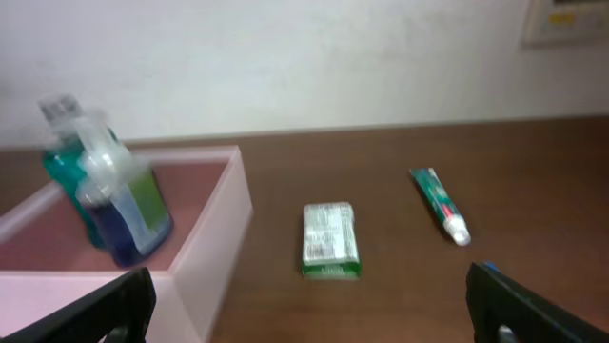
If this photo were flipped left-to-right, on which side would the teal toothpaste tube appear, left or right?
Left
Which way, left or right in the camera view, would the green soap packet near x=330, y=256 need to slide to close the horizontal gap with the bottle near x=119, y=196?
Left
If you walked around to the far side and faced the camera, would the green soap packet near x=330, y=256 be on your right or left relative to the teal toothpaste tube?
Right
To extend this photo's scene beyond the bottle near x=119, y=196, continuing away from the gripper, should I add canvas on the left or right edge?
Left
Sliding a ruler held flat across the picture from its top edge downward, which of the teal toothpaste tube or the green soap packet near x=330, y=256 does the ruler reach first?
The teal toothpaste tube
